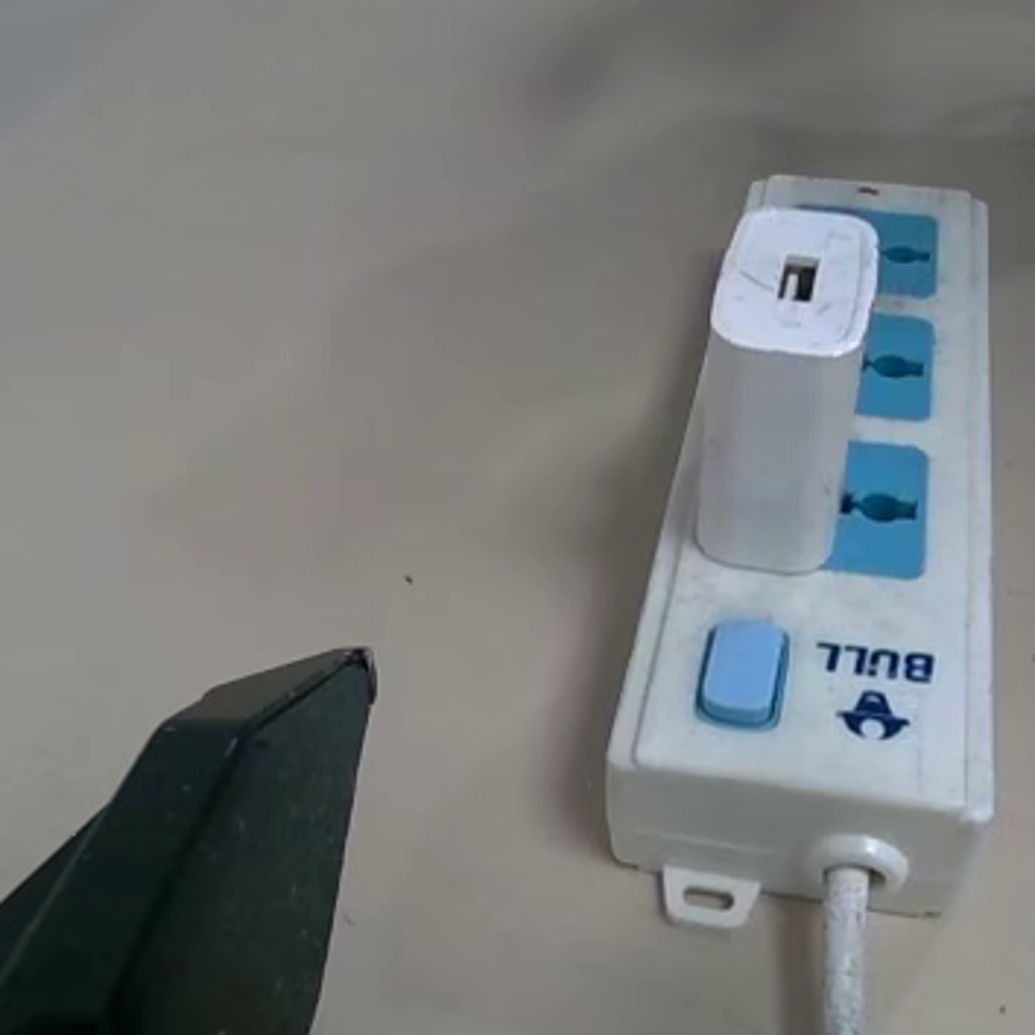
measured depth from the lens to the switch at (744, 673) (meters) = 0.181
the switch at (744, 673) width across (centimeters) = 1.3
